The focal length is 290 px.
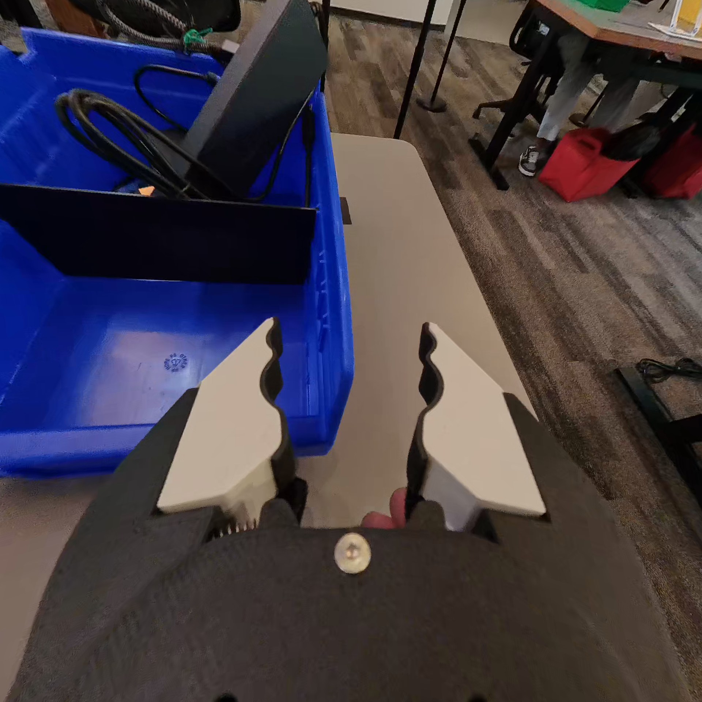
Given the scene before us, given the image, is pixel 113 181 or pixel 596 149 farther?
pixel 596 149

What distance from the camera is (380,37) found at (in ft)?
9.897

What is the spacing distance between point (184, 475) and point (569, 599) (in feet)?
0.249

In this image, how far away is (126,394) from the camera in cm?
19.2

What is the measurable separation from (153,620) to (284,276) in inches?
9.01

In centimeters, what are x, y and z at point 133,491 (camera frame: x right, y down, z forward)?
(-4.6, 3.0, 6.2)

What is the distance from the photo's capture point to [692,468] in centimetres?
100.7

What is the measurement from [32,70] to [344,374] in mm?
320

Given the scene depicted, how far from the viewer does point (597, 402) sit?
3.736ft

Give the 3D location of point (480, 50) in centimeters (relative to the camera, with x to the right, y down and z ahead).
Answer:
(145.2, -337.7, 330.8)

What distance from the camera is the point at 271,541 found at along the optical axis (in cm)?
5.1

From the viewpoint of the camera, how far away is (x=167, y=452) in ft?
0.232

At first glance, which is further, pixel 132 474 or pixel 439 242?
pixel 439 242

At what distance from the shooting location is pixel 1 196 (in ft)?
0.551

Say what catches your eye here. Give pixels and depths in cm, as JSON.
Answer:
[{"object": "loose black panel", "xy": [262, 87], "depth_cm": 19.5}, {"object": "blue bin", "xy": [327, 265], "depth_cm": 15.5}, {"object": "grey table", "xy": [399, 265], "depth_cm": 29.5}, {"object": "black divider", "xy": [171, 239], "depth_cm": 20.3}]

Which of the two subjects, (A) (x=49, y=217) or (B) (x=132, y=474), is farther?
(A) (x=49, y=217)

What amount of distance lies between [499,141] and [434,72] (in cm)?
156.8

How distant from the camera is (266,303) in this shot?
243 millimetres
